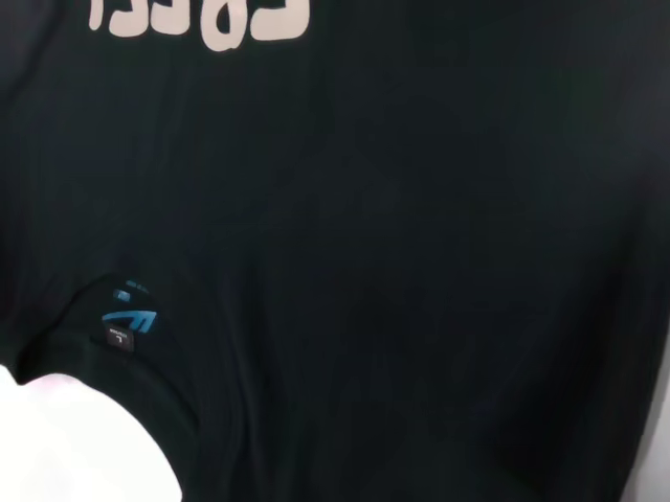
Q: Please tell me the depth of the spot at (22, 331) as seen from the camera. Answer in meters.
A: 0.391 meters.
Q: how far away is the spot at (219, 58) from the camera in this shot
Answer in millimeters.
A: 304 millimeters.
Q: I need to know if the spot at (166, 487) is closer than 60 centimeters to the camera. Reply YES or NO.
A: YES.
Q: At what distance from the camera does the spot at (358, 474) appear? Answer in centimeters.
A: 23.7 centimeters.
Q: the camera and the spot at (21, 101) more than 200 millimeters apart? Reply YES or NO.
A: YES.
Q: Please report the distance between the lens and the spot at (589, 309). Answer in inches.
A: 7.6 inches.
